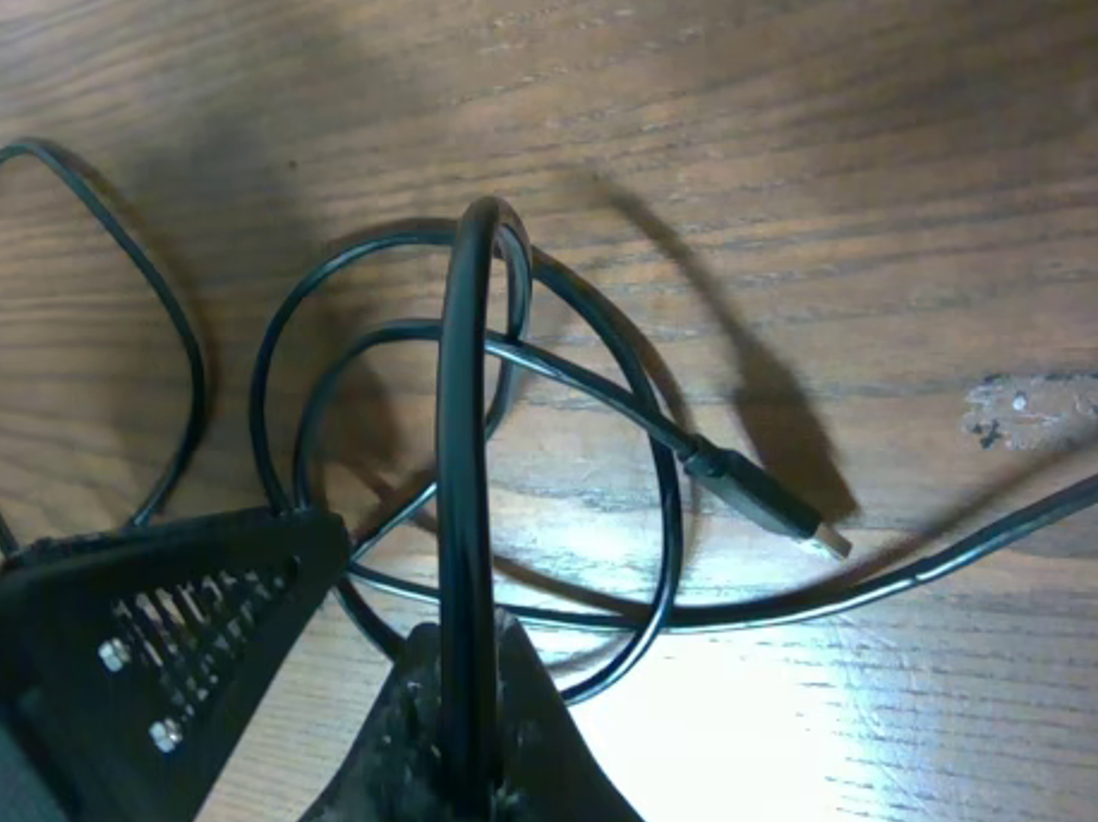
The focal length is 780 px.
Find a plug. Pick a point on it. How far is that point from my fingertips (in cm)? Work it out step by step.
Where the fingertips would meet: at (446, 703), depth: about 9.5 cm
Plug: at (720, 468), depth: about 18.1 cm
Ahead = object depth - fingertip depth = 18.1 - 9.5 = 8.6 cm
Right of the fingertips: about 6.3 cm
Down from the fingertips: about -2.3 cm
Straight-line distance = sqrt(ahead^2 + right^2 + down^2) = sqrt(8.6^2 + 6.3^2 + (-2.3)^2) = 10.9 cm
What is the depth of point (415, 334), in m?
0.22
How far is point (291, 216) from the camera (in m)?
0.23
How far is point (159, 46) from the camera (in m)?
0.25
